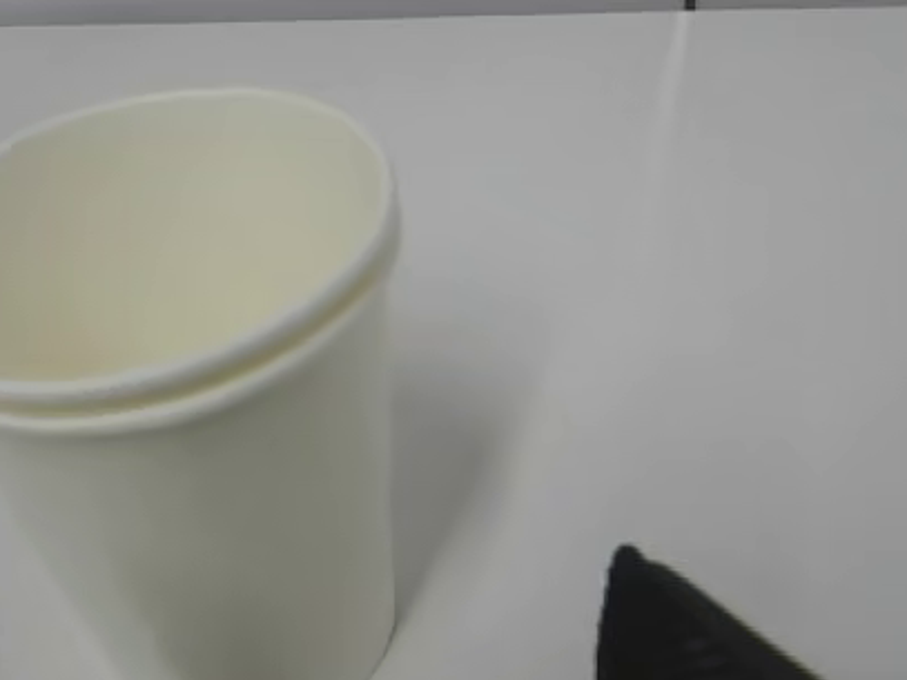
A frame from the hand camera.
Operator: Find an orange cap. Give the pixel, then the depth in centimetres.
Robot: Not visible.
